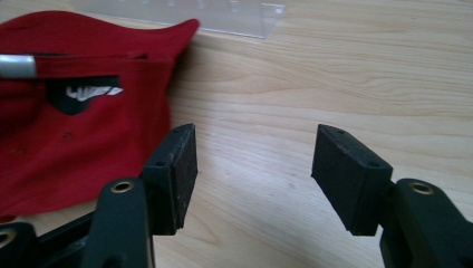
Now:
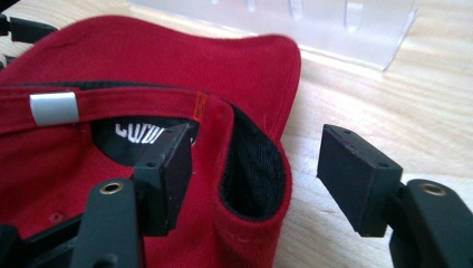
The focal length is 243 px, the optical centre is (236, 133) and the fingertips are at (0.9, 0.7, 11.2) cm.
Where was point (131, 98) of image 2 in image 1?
[78, 63]
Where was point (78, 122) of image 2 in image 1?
[35, 79]
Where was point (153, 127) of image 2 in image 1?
[98, 88]
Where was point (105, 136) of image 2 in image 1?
[58, 96]
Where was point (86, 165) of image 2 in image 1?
[43, 118]
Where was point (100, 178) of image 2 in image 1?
[56, 128]
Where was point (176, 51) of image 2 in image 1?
[117, 37]
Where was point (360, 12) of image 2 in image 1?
[237, 5]
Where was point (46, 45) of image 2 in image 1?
[6, 26]
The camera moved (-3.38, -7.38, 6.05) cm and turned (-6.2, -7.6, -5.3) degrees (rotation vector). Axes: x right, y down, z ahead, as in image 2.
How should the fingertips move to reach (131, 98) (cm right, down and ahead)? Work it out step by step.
Same point in image 1: (78, 63)
Lens distortion: small
With the camera's turn undone = (78, 63) rotated by (6.2, 7.6, 5.3) degrees = (123, 27)
Shift in y = 27 - 98 = -71 px
Pixels from centre = 27 - 133 = -106 px
Depth = (focal length * move down - pixels from centre * move ahead) / shift = (243 * (-7.38) - (-106) * 6.05) / (-71) = (-1793.34 - (-641.3)) / (-71) = -1152.04 / (-71) = 16.2 cm
Right of the camera = (x - centre x) * depth / focal length = (131 - 236) * 16.2 / 243 = -7.0 cm
Down from the camera = (y - centre y) * depth / focal length = (98 - 133) * 16.2 / 243 = -2.3 cm
Offset = (right, down, depth) - fingertips = (-7.0, -2.3, 16.2) - (0.9, 0.7, 11.2) = (-7.9, -3.0, 5.0) cm
Between the fingers? no
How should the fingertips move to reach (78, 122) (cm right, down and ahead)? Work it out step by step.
Same point in image 1: (35, 79)
Lens distortion: small
With the camera's turn undone = (35, 79) rotated by (6.2, 7.6, 5.3) degrees = (85, 41)
Shift in y = 41 - 122 = -81 px
Pixels from centre = 41 - 133 = -92 px
Depth = (focal length * move down - pixels from centre * move ahead) / shift = (243 * (-7.38) - (-92) * 6.05) / (-81) = (-1793.34 - (-556.6)) / (-81) = -1236.74 / (-81) = 15.3 cm
Right of the camera = (x - centre x) * depth / focal length = (78 - 236) * 15.3 / 243 = -9.9 cm
Down from the camera = (y - centre y) * depth / focal length = (122 - 133) * 15.3 / 243 = -0.7 cm
Offset = (right, down, depth) - fingertips = (-9.9, -0.7, 15.3) - (0.9, 0.7, 11.2) = (-10.8, -1.4, 4.1) cm
Between the fingers? no
